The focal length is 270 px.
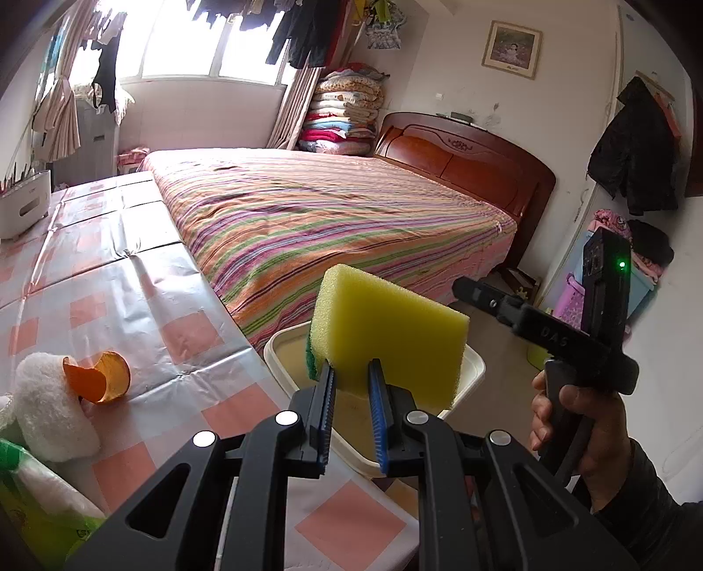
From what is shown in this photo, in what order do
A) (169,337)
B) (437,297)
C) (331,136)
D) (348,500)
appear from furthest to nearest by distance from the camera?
(331,136)
(437,297)
(169,337)
(348,500)

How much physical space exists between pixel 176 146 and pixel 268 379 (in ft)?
8.995

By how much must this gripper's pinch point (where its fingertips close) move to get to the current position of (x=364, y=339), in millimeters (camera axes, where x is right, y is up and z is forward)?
(6, 17, -13)

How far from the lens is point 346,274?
4.78 inches

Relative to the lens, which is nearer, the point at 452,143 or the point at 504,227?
the point at 504,227

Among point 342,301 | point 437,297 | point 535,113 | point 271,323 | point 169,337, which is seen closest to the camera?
point 342,301

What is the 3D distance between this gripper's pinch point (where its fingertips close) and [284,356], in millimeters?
151

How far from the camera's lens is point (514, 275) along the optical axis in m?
1.795

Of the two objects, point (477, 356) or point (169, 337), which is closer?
point (169, 337)

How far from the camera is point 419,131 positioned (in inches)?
82.51

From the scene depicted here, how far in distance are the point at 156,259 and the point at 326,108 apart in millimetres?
2718

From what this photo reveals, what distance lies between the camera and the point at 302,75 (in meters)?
2.108

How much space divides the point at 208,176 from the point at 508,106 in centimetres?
227.4

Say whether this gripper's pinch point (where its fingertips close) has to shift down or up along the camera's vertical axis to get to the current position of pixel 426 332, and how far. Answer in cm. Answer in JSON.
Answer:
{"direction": "up", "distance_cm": 1.9}

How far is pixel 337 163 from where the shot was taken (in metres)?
1.494

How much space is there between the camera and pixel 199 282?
304mm

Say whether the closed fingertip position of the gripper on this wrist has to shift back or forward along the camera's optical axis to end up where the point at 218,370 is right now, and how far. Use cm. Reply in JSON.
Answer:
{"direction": "forward", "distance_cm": 8.4}

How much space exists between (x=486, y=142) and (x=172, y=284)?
2.333m

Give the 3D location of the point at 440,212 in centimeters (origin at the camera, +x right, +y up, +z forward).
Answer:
(36.1, 35.1, 102.0)

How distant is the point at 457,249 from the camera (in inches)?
33.60

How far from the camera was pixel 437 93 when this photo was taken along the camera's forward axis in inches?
74.04

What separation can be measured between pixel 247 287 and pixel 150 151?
255.4 centimetres

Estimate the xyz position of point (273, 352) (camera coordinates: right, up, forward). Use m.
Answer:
(-0.072, -0.050, 0.239)

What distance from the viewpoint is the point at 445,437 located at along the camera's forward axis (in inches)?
2.65

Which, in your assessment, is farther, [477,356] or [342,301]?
[477,356]

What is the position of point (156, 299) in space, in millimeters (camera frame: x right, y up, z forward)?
(-230, -1, 258)

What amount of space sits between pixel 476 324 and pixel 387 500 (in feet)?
4.501
